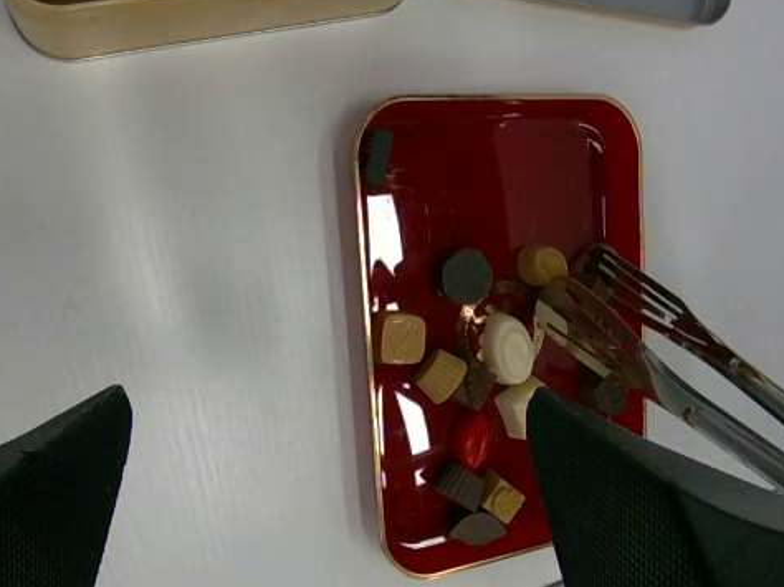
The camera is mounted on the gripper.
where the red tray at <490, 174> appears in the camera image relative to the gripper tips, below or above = above
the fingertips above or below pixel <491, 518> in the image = above
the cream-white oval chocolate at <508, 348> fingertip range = 20.9 centimeters
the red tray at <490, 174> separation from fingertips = 22.7 centimeters
